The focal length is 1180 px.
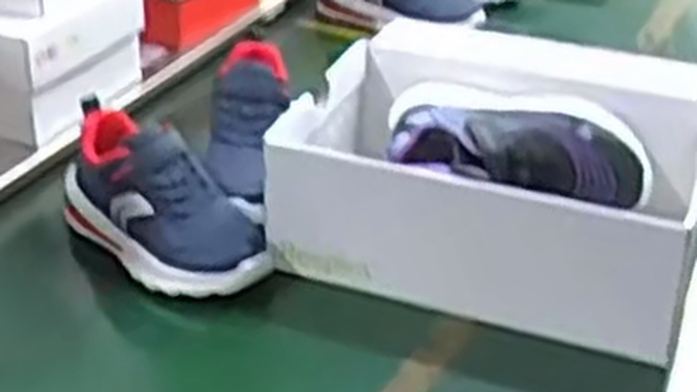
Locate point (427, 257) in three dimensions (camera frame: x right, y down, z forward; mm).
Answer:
(62, 48, 934)

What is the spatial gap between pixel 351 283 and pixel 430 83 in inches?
8.66

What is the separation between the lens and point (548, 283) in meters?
0.873

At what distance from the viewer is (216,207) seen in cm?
92.2

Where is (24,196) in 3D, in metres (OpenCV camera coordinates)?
(-0.284, 0.000, 1.020)

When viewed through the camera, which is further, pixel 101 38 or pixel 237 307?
pixel 101 38

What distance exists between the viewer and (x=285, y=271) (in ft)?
2.997

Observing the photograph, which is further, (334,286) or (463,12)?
(463,12)

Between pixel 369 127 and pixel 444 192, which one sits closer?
pixel 444 192

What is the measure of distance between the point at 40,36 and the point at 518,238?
439 millimetres

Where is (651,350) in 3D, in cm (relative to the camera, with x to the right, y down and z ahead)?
(20.8, 10.6, 83.2)

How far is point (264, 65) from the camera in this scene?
1.068 metres

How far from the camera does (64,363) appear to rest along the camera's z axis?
1042 mm

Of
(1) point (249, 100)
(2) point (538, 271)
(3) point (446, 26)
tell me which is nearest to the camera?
(2) point (538, 271)

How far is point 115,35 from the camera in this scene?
3.576 feet

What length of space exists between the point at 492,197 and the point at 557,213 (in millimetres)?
54

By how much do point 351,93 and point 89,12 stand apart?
0.247 m

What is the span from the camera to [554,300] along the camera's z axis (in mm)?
876

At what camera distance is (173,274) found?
891mm

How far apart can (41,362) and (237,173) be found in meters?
0.259

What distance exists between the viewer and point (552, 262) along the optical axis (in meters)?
0.866

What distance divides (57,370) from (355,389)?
298mm

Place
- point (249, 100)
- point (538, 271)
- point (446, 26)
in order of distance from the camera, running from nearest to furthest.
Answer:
1. point (538, 271)
2. point (249, 100)
3. point (446, 26)
